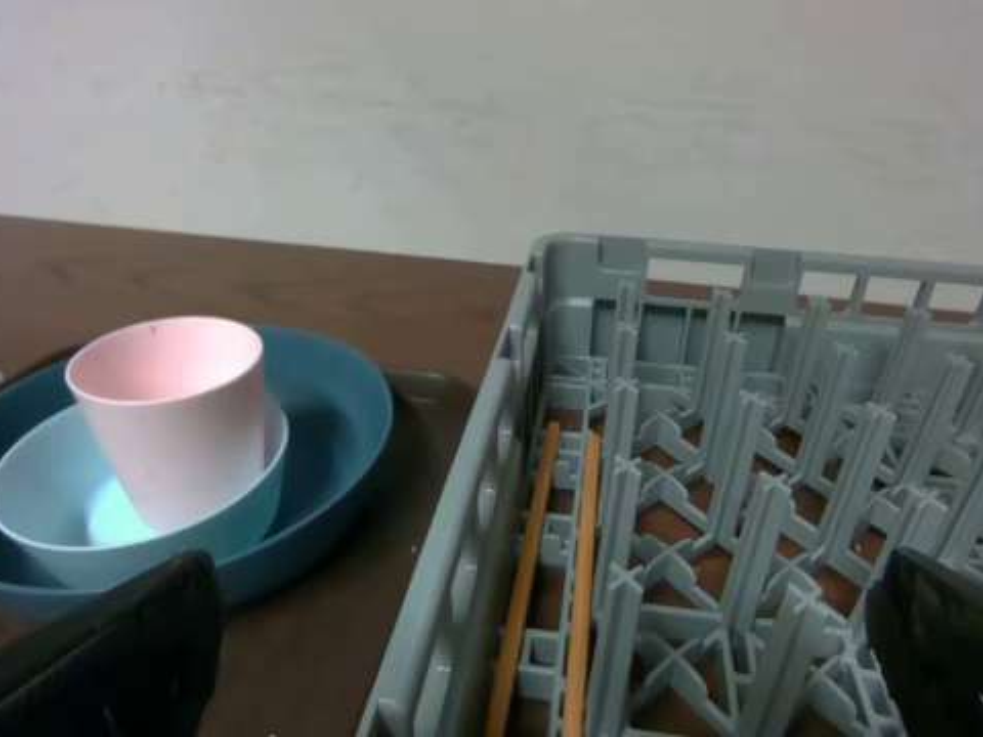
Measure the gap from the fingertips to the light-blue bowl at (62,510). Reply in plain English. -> The gap between the jaw tips and the light-blue bowl at (62,510) is about 28.9 centimetres.
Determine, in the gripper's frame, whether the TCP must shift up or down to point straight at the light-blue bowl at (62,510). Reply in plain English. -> In the gripper's frame, the vertical direction toward the light-blue bowl at (62,510) is down.
